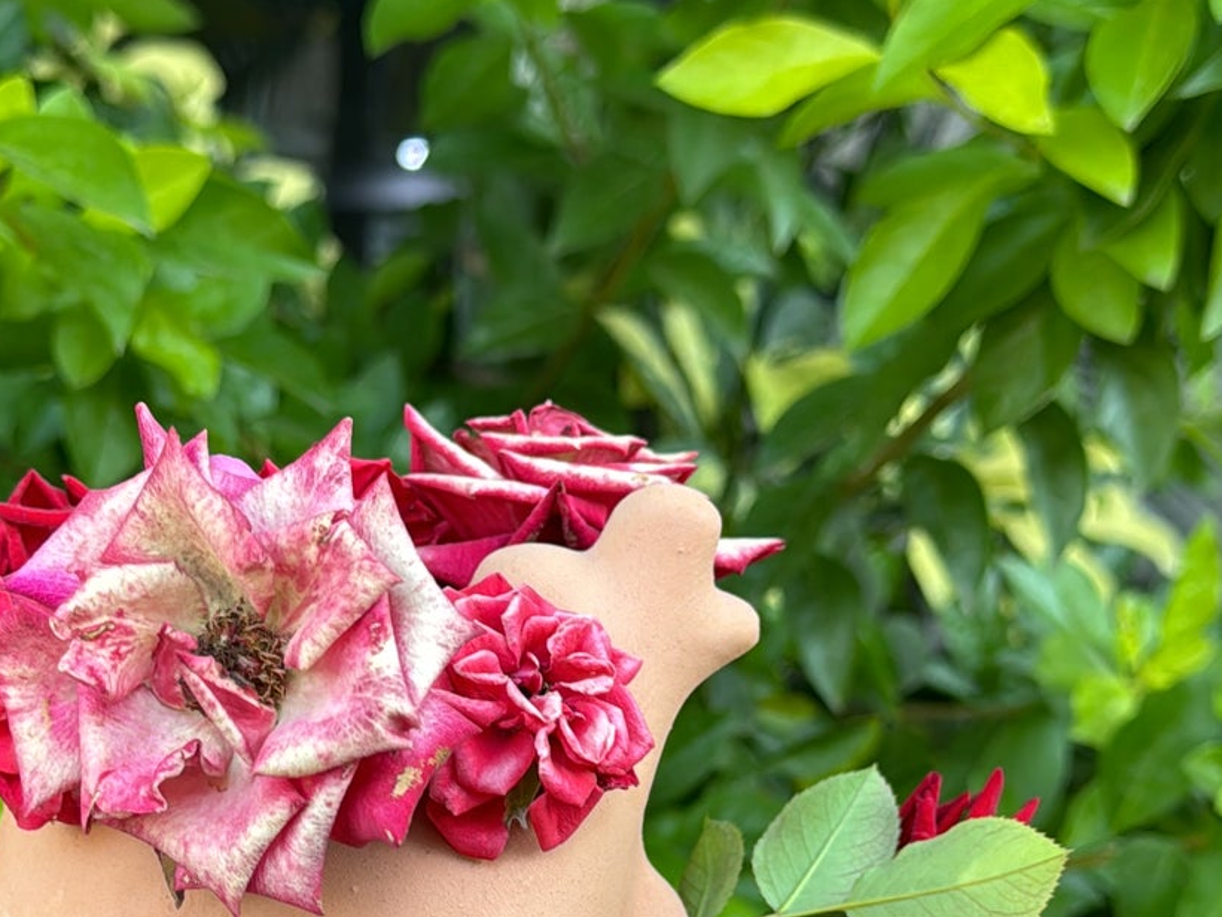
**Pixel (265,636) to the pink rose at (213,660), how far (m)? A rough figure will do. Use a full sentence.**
The actual distance between pixel (265,636) and the pink rose at (213,660) is close to 0.01 m.

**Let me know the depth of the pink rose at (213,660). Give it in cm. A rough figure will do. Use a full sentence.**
Relative to the camera, the pink rose at (213,660) sits at a depth of 37 cm.

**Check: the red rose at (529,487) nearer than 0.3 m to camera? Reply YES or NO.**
NO.

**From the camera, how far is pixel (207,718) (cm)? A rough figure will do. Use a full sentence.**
From the viewpoint of this photo, pixel (207,718) is 37 cm away.

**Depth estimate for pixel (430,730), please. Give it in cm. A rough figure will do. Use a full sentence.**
The range from the camera to pixel (430,730) is 37 cm.

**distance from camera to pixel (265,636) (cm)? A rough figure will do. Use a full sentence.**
The z-distance from the camera to pixel (265,636) is 38 cm.

